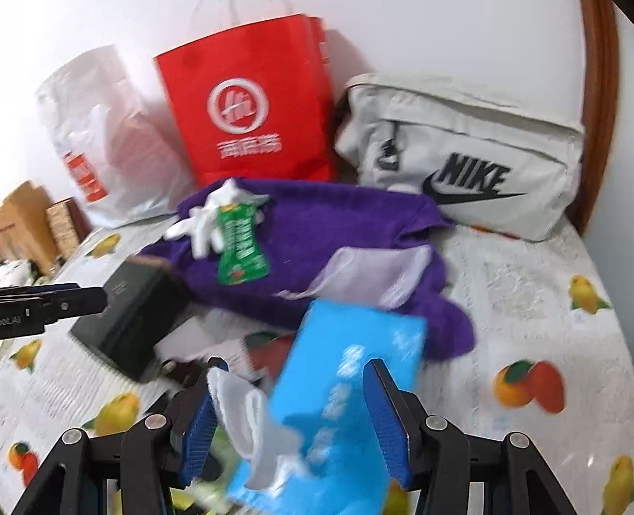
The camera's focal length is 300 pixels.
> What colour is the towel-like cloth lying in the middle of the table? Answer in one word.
Purple
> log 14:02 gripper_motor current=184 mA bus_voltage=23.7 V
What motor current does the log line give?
The log line gives a motor current of 184 mA.
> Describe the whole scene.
A table with a fruit-patterned cloth stands against a pale wall, with a white plastic bag, a paper shopping bag and a sports bag along the back. In front of them are a crumpled cloth, a small green packet, a dark box and a blue pack with white writing. Black gripper jaws reach in from the bottom, and a white tissue-like piece is by the left jaw.
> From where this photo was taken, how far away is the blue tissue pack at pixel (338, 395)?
6.5 in
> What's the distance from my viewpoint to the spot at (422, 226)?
12.6 in
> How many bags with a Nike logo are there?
There is one bag with a Nike logo.
